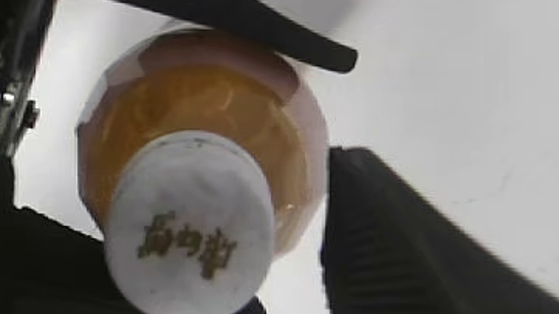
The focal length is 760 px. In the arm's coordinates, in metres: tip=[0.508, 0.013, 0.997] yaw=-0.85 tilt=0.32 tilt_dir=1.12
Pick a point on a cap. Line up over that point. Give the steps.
Cap: pixel (192, 246)
Going straight down, the gripper lands at: (173, 202)
Offset right in the image ≈ 0.003 m
Offset up in the image ≈ -0.008 m
Image right, in the arm's axes = (cos(yaw), sin(yaw)) = (cos(-0.85), sin(-0.85)) = (0.660, -0.751)
Image up, in the arm's axes = (-sin(yaw), cos(yaw)) = (0.751, 0.660)
Move = offset right · image right + offset up · image up = 0.003 · (0.660, -0.751) + (-0.008) · (0.751, 0.660) = (-0.004, -0.008) m
Target = tip + move = (0.508, 0.013) + (-0.004, -0.008) = (0.504, 0.005) m
Distance to move = √((-0.004)² + (-0.008)²) = 0.009 m
Lined up before moving (within 0.02 m)? 0.009 < 0.02, so yes
